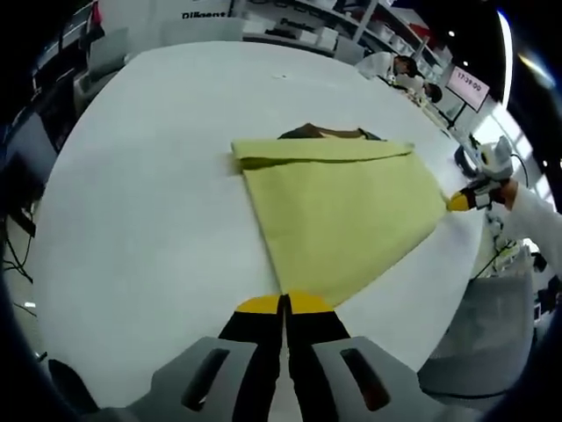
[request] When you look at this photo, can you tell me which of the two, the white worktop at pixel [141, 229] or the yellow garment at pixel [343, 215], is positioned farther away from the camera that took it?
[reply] The yellow garment
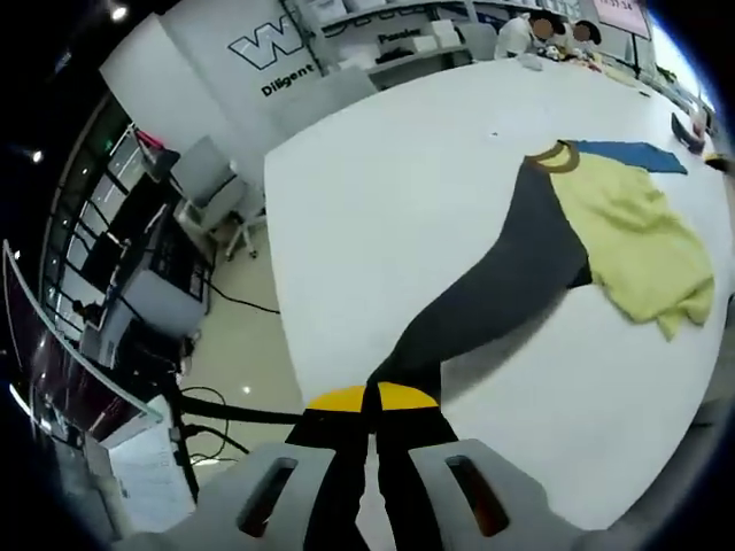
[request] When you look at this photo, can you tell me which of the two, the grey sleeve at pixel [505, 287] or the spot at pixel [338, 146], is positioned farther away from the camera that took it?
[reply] The spot at pixel [338, 146]
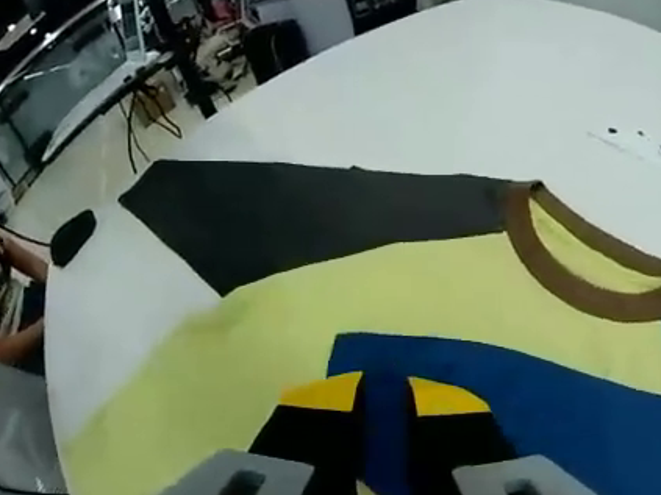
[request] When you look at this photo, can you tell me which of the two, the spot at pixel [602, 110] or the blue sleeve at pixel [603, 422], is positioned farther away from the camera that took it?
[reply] The spot at pixel [602, 110]
